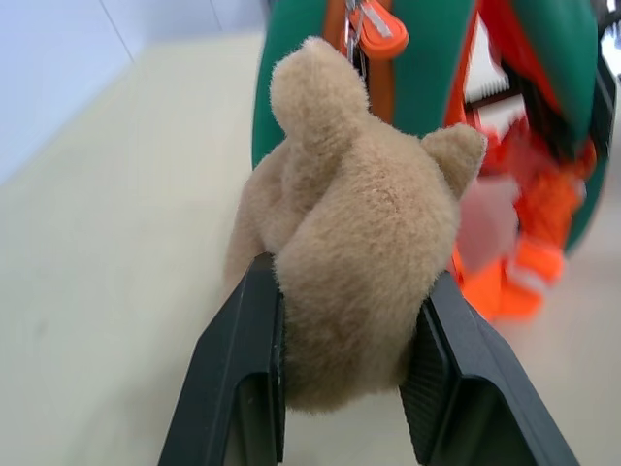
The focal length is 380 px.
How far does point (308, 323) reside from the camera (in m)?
0.07

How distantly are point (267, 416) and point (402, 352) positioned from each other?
2.5cm

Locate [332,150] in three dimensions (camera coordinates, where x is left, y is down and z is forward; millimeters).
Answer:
(-4, -16, 73)

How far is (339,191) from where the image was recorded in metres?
0.07

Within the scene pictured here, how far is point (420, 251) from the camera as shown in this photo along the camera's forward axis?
0.215 feet

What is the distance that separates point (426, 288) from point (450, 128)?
0.04 meters

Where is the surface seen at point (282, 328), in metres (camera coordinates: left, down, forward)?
(0.005, 0.015, 0.063)

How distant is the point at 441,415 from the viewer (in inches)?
2.42

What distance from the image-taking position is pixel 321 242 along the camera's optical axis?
0.219ft

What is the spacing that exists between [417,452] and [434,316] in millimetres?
26

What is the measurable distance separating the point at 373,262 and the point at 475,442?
3.3cm

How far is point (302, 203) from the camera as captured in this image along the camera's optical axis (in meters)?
0.08

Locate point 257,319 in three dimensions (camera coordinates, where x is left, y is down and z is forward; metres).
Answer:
(0.008, 0.014, 0.061)

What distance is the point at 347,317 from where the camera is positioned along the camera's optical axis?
0.07 meters

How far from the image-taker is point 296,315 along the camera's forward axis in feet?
0.22

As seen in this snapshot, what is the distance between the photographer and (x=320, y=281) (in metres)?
0.07

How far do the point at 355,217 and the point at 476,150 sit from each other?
3.6 centimetres
